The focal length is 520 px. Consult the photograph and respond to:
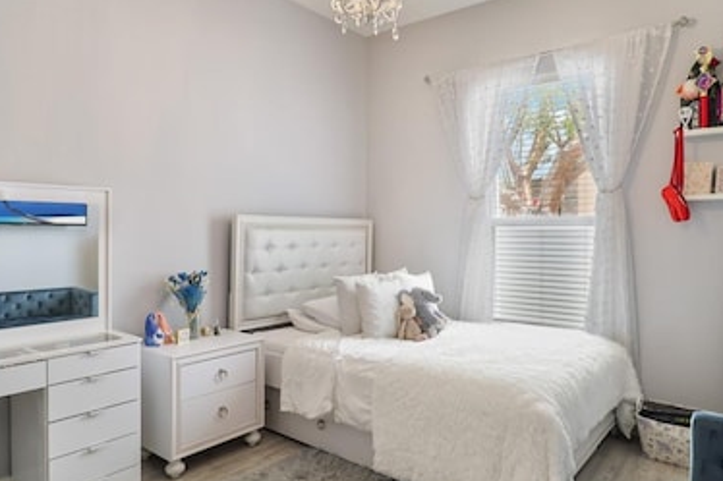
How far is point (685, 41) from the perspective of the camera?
303 cm

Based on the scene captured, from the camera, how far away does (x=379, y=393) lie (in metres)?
2.58

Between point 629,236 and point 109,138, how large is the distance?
123 inches

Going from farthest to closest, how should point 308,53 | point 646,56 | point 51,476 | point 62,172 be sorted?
point 308,53 > point 646,56 > point 62,172 > point 51,476

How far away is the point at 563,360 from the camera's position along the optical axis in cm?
256

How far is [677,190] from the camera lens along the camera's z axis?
298 centimetres

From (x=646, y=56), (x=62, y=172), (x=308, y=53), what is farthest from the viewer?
(x=308, y=53)

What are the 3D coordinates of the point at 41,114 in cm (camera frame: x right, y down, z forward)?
(-159, -63, 257)

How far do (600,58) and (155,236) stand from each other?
2981 millimetres

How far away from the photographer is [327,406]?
9.26 ft

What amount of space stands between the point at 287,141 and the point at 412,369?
2.08 m

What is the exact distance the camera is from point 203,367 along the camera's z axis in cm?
280

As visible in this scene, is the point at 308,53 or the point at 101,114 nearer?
the point at 101,114

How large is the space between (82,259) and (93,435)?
88 cm

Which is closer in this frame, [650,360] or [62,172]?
[62,172]

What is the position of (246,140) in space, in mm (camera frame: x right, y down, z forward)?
(-797, -699, 3579)

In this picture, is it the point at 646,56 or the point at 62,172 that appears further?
the point at 646,56

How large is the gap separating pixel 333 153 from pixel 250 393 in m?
2.06

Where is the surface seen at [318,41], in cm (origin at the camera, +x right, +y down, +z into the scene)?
(-34, -158, 408)

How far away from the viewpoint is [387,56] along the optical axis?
14.5 ft

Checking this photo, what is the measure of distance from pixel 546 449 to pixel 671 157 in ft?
6.64

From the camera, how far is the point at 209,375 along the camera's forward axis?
2.83 m

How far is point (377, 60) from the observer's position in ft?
14.8
